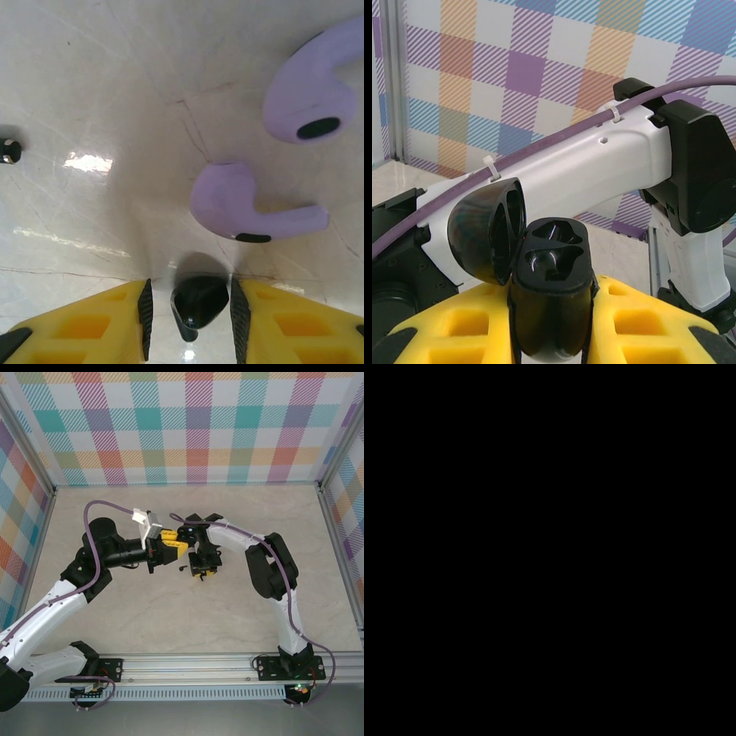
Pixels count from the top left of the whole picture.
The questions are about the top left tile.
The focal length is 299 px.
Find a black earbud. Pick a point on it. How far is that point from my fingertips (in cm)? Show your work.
Where the fingertips would meet: pixel (190, 295), depth ≈ 9.3 cm
Black earbud: pixel (201, 295), depth ≈ 8.8 cm
Forward = object depth − fingertip depth = 8.8 − 9.3 = -0.5 cm
Right of the fingertips ≈ 0.3 cm
Down from the fingertips ≈ -0.2 cm
Total distance = √(forward² + right² + down²) = √((-0.5)² + 0.3² + (-0.2)²) = 0.6 cm
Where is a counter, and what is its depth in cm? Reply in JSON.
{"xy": [83, 76], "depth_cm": 6.3}
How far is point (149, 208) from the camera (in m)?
0.080
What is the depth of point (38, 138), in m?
0.073
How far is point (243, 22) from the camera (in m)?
0.054
